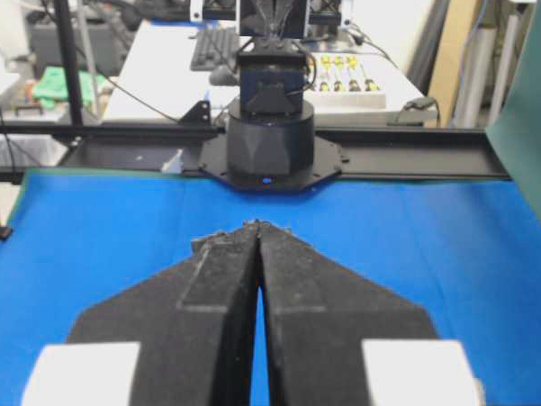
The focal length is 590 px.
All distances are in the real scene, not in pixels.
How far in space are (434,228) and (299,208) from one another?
0.17m

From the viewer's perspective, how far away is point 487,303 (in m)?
0.60

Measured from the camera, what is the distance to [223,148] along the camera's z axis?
896mm

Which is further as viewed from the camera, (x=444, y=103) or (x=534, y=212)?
(x=444, y=103)

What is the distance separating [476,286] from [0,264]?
0.52 meters

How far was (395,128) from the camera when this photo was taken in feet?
3.22

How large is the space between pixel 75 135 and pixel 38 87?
7.376 ft

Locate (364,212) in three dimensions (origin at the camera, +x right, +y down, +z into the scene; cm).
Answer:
(12.1, 1.3, 76.0)

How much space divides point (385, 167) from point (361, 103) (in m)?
0.35

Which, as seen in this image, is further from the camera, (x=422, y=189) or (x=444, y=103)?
(x=444, y=103)

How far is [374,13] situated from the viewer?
3061 millimetres

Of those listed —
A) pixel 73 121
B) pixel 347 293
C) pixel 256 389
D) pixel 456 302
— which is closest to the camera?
pixel 347 293

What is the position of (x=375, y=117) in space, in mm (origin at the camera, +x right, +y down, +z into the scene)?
(213, -173, 1190)

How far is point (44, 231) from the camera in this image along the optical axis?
0.70 meters

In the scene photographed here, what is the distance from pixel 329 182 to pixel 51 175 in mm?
394

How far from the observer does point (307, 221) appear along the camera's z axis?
0.74 m

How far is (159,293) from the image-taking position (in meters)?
0.09

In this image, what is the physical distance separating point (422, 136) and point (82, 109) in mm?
569

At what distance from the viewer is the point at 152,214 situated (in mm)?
743

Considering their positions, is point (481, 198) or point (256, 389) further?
point (481, 198)

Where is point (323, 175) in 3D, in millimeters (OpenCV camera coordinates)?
(74, -39, 821)

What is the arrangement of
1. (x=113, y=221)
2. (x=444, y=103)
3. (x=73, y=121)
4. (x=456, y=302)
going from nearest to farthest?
(x=456, y=302) < (x=113, y=221) < (x=73, y=121) < (x=444, y=103)

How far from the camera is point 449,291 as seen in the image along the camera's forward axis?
2.040 ft
